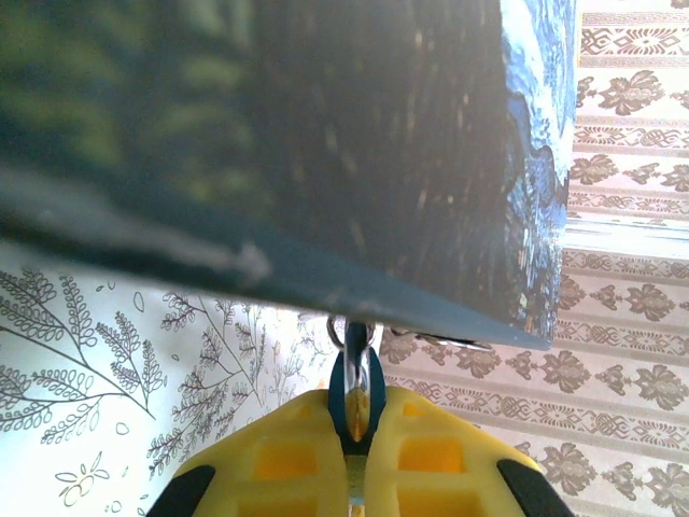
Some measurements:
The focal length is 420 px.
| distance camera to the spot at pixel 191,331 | 149 mm. |
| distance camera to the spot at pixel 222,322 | 170 mm. |
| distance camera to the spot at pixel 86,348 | 104 mm. |
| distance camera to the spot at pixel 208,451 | 67 mm. |
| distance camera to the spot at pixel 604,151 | 598 mm. |
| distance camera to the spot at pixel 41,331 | 92 mm. |
